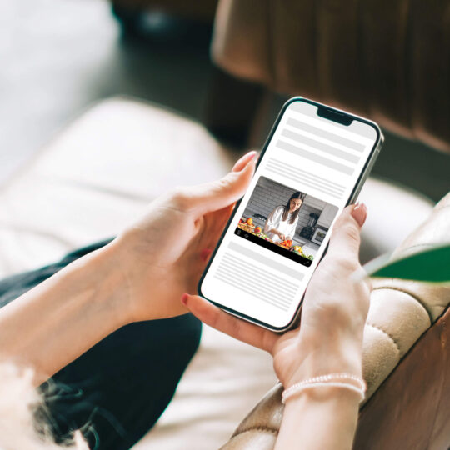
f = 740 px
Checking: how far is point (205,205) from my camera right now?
About 51.8 centimeters

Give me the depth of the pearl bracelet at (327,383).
About 43.3 centimeters

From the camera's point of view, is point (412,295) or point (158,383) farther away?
Point (158,383)

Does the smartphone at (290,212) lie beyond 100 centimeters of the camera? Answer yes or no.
No

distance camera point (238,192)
About 51.7 centimeters

